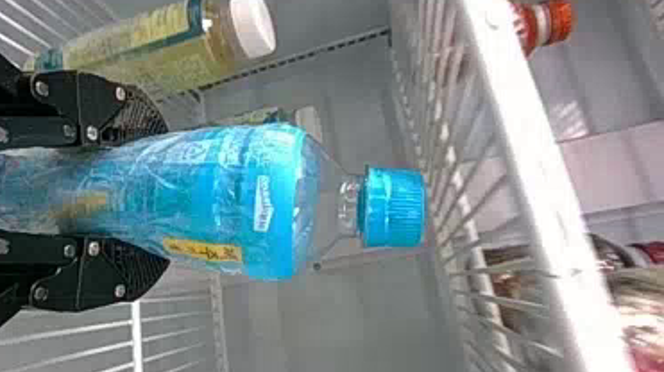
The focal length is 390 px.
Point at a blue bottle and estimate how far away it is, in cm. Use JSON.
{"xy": [233, 199], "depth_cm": 13.0}
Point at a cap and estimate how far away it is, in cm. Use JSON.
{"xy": [391, 199], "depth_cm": 14.1}
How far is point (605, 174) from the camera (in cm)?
41.7
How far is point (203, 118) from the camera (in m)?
0.572
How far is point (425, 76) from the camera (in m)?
0.301
